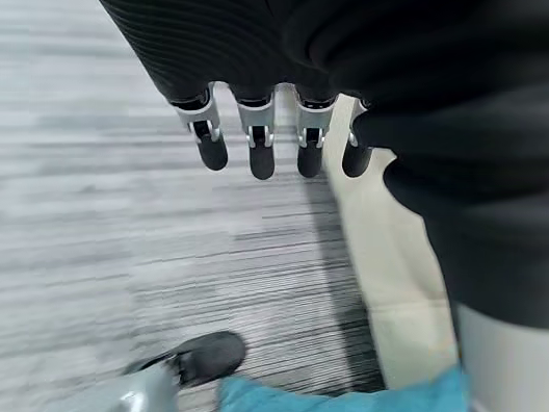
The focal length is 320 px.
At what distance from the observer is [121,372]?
0.492 m

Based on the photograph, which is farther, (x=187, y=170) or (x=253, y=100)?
(x=187, y=170)

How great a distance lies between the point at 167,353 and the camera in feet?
1.659

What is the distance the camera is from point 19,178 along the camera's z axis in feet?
1.982

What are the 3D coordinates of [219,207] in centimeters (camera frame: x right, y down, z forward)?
(-10.2, 0.4, 62.7)

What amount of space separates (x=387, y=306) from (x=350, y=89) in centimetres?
43.7

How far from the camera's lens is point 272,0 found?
6.4 cm

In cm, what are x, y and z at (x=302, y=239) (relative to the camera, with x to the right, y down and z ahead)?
(5.4, 6.6, 62.0)

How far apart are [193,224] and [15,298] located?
282mm

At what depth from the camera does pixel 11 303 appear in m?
0.519

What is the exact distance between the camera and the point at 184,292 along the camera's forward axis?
55.0 centimetres

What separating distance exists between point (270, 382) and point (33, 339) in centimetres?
35.8

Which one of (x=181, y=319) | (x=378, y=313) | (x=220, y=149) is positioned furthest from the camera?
(x=181, y=319)

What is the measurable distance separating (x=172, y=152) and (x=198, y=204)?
0.124 metres

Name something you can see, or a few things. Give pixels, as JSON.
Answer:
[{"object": "dark ribbed cover", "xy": [201, 22]}]

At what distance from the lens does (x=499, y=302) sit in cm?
5.9

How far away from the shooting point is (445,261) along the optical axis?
6.7cm

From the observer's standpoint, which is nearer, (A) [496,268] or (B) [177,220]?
(A) [496,268]
